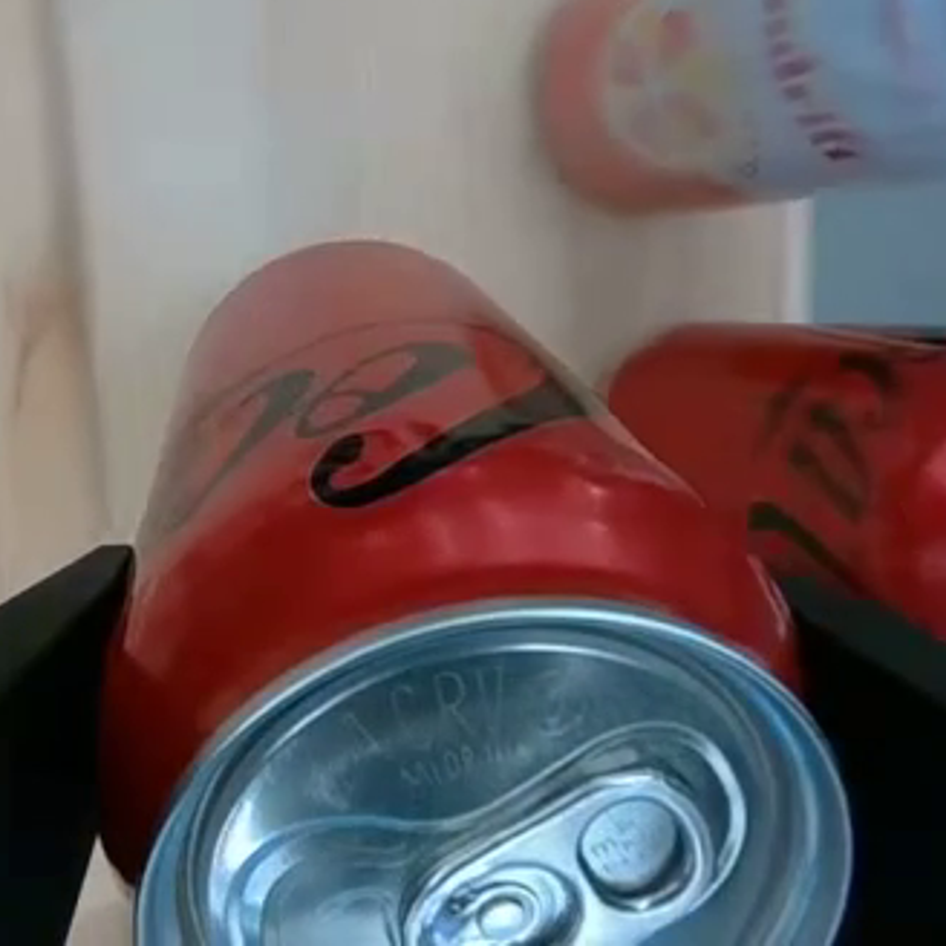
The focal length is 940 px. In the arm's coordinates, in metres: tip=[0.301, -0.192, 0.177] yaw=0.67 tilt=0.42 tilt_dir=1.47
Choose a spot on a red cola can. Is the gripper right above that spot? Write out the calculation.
Red cola can: pixel (390, 488)
Spot straight below the gripper: (434, 590)
Gap right in the picture: about -0.018 m
Gap up in the picture: about 0.016 m
Picture right, in the arm's axes = (cos(yaw), sin(yaw)) = (cos(0.67), sin(0.67)) = (0.784, 0.621)
Picture up, in the arm's axes = (-sin(yaw), cos(yaw)) = (-0.621, 0.784)
Move = gap right * picture right + gap up * picture up = -0.018 * (0.784, 0.621) + 0.016 * (-0.621, 0.784) = (-0.024, 0.001) m
New position = tip + move = (0.301, -0.192) + (-0.024, 0.001) = (0.277, -0.191) m
Distance to move = sqrt((-0.024)^2 + 0.001^2) = 0.024 m
Lined up (within 0.02 m)? 0.024 >= 0.02, so no
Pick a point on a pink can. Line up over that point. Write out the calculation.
Pink can: pixel (765, 53)
Spot straight below the gripper: (434, 590)
Gap right in the picture: about 0.077 m
Gap up in the picture: about 0.082 m
Picture right, in the arm's axes = (cos(yaw), sin(yaw)) = (cos(0.67), sin(0.67)) = (0.784, 0.621)
Picture up, in the arm's axes = (-sin(yaw), cos(yaw)) = (-0.621, 0.784)
Move = gap right * picture right + gap up * picture up = 0.077 * (0.784, 0.621) + 0.082 * (-0.621, 0.784) = (0.009, 0.112) m
New position = tip + move = (0.301, -0.192) + (0.009, 0.112) = (0.310, -0.080) m
Distance to move = sqrt(0.009^2 + 0.112^2) = 0.112 m
Lined up before moving (within 0.02 m)? 0.112 >= 0.02, so no
